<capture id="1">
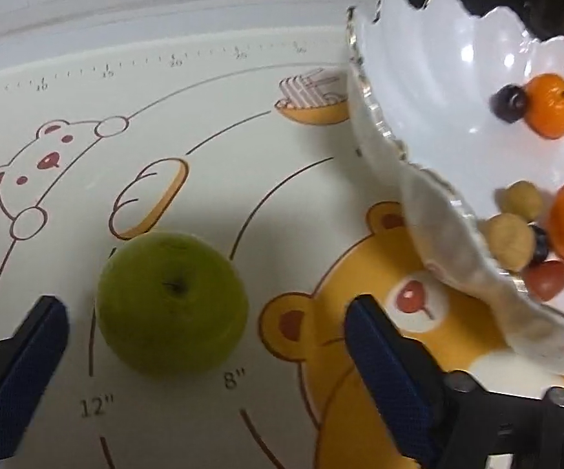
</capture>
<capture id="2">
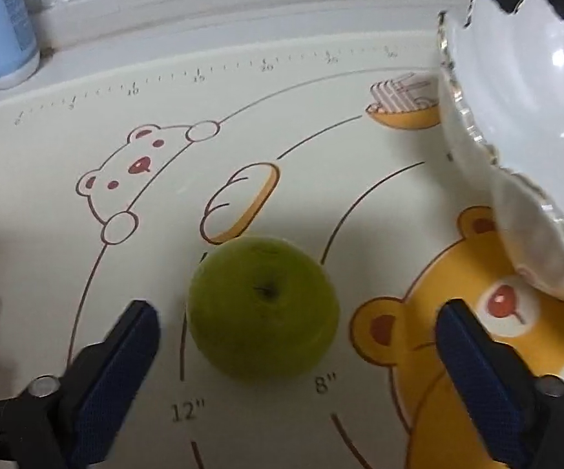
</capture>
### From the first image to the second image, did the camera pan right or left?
left

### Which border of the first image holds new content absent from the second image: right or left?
right

